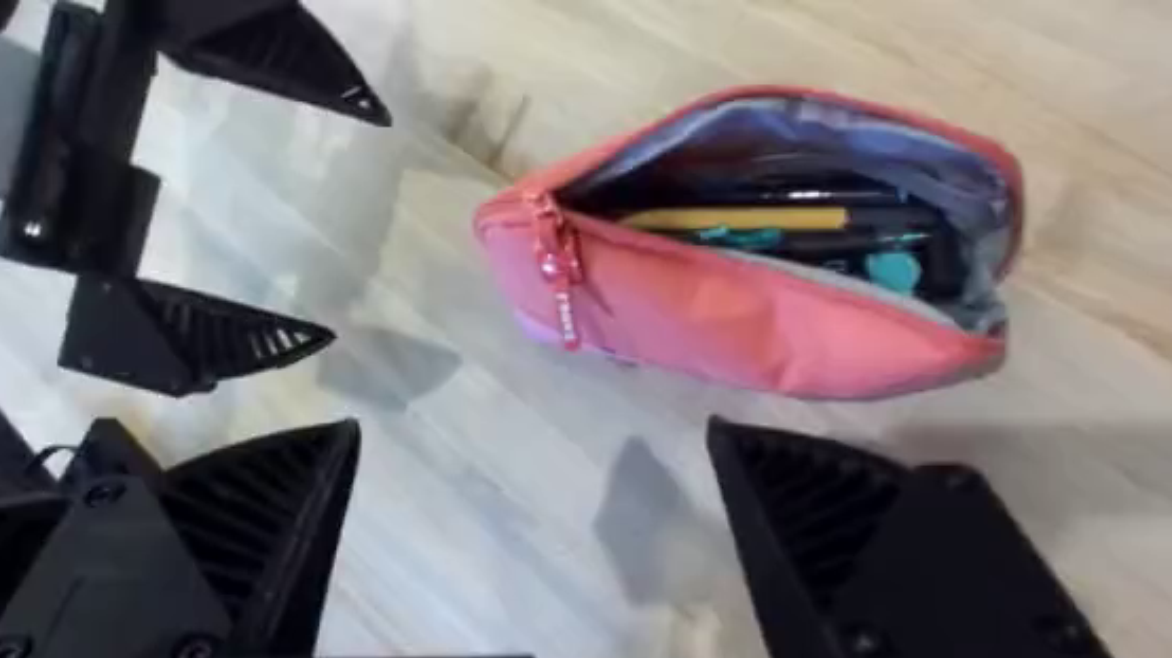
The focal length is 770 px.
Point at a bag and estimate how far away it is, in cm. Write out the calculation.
Pixel: (766, 318)
Edge pixels: (490, 198), (1010, 272)
Size in the image = √((1010 − 490)² + (272 − 198)²) = 525 px
Actual size ≈ 21.5 cm
Depth = focal length × actual size / size in the image = 770 × 21.5 / 525 = 31.5 cm
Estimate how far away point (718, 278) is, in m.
0.305
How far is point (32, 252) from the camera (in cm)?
29.9
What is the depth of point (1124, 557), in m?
0.308
